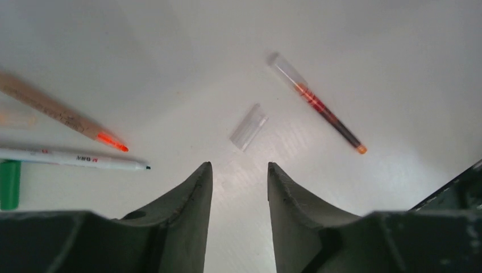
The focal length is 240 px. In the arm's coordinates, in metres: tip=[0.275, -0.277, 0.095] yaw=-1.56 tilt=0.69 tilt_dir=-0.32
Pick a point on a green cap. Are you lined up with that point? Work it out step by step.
Green cap: at (11, 166)
Where the gripper would land, going straight down: (216, 136)
Gap right in the picture ≈ -0.161 m
Gap up in the picture ≈ -0.012 m
Picture right, in the arm's axes = (cos(yaw), sin(yaw)) = (cos(-1.56), sin(-1.56)) = (0.011, -1.000)
Picture up, in the arm's axes = (-sin(yaw), cos(yaw)) = (1.000, 0.011)
Move = gap right × picture right + gap up × picture up = -0.161 × (0.011, -1.000) + (-0.012) × (1.000, 0.011) = (-0.014, 0.161) m
Target = tip + move = (0.275, -0.277) + (-0.014, 0.161) = (0.261, -0.116) m
Length of the move = √((-0.014)² + 0.161²) = 0.162 m
Lined up (within 0.02 m)? 0.162 ≥ 0.02, so no
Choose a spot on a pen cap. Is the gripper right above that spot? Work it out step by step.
Pen cap: at (285, 70)
Where the gripper would land, going straight down: (216, 136)
Gap right in the picture ≈ 0.066 m
Gap up in the picture ≈ 0.059 m
Picture right, in the arm's axes = (cos(yaw), sin(yaw)) = (cos(-1.56), sin(-1.56)) = (0.011, -1.000)
Picture up, in the arm's axes = (-sin(yaw), cos(yaw)) = (1.000, 0.011)
Move = gap right × picture right + gap up × picture up = 0.066 × (0.011, -1.000) + 0.059 × (1.000, 0.011) = (0.060, -0.065) m
Target = tip + move = (0.275, -0.277) + (0.060, -0.065) = (0.335, -0.342) m
Length of the move = √(0.060² + (-0.065)²) = 0.088 m
Lined up (within 0.02 m)? 0.088 ≥ 0.02, so no
